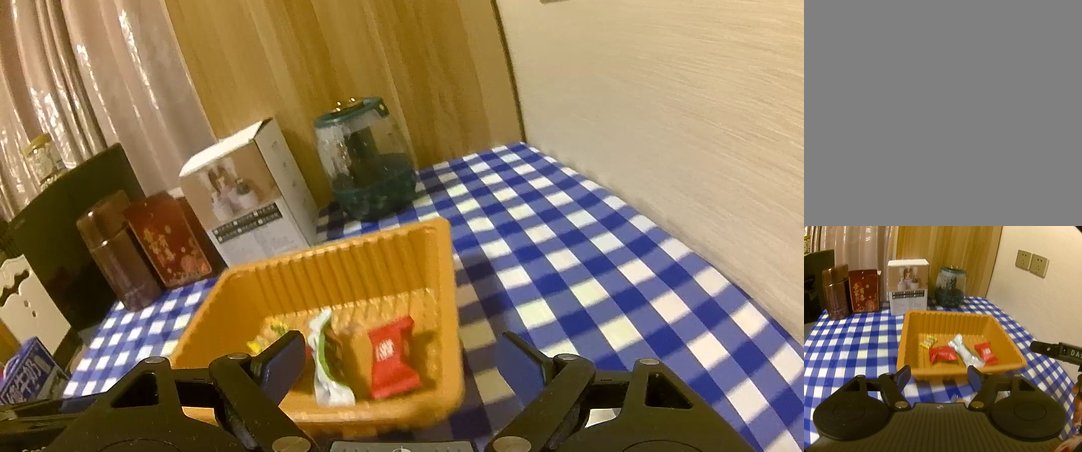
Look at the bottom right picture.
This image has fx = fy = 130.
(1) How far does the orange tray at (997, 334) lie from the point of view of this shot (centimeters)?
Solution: 35.0 cm or so.
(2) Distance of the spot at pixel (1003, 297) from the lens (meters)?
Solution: 0.599 m from the camera.
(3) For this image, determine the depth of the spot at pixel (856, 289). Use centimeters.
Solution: 36.2 cm or so.
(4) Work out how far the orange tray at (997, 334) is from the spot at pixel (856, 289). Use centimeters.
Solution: ~48.3 cm
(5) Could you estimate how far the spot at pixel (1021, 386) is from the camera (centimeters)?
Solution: 7.6 cm.
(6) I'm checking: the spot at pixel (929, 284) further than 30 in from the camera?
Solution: Nope
